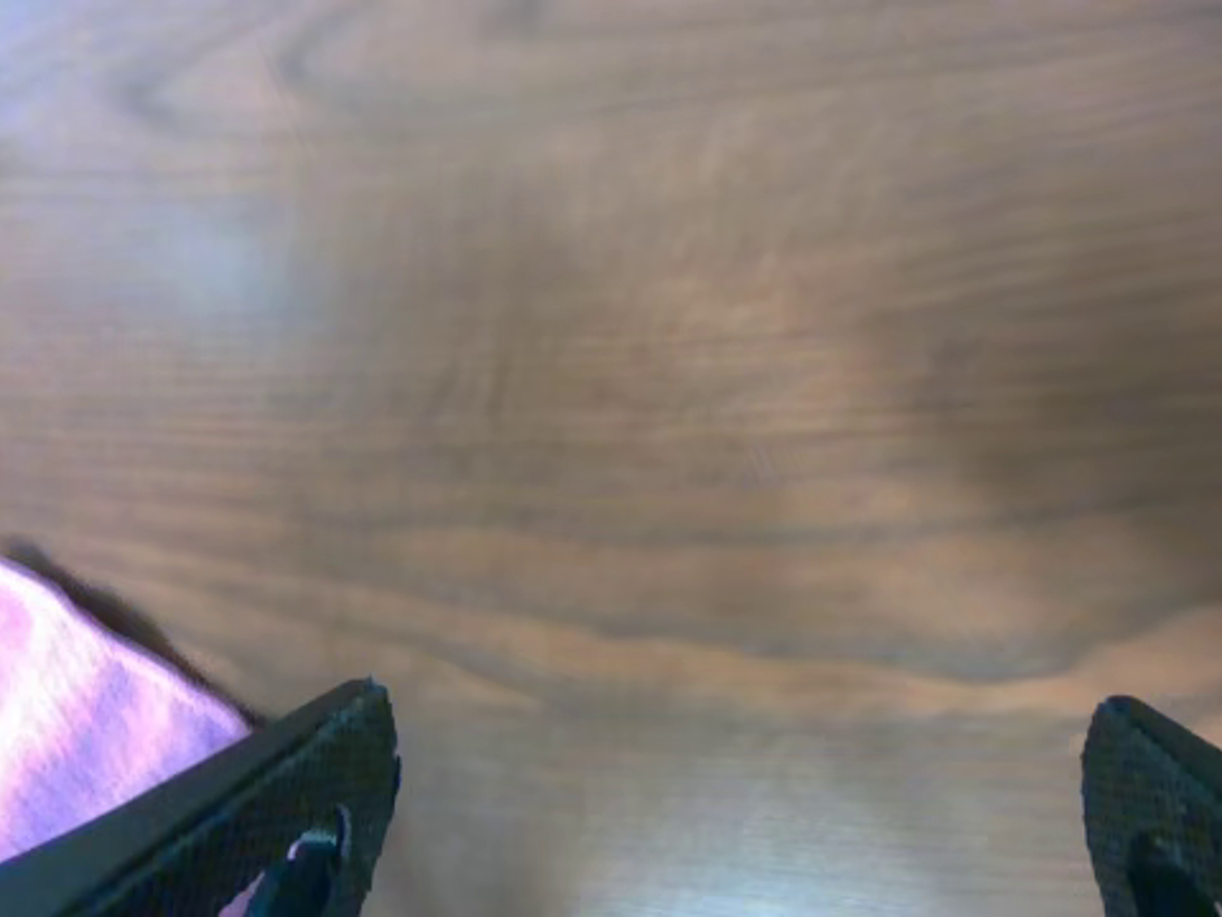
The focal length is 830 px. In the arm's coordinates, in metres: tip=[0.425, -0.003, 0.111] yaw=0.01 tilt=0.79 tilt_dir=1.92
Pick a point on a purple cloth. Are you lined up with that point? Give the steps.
Purple cloth: at (67, 722)
Going straight down, the gripper lands at: (889, 738)
Error right in the image ≈ -0.276 m
Error up in the image ≈ 0.002 m
Image right, in the arm's axes = (cos(yaw), sin(yaw)) = (cos(0.01), sin(0.01)) = (1.000, 0.010)
Image up, in the arm's axes = (-sin(yaw), cos(yaw)) = (-0.010, 1.000)
Move = error right × image right + error up × image up = -0.276 × (1.000, 0.010) + 0.002 × (-0.010, 1.000) = (-0.276, -0.001) m
Goal = tip + move = (0.425, -0.003) + (-0.276, -0.001) = (0.149, -0.004) m
Distance to move = √((-0.276)² + (-0.001)²) = 0.276 m
Lined up (within 0.02 m)? 0.276 ≥ 0.02, so no
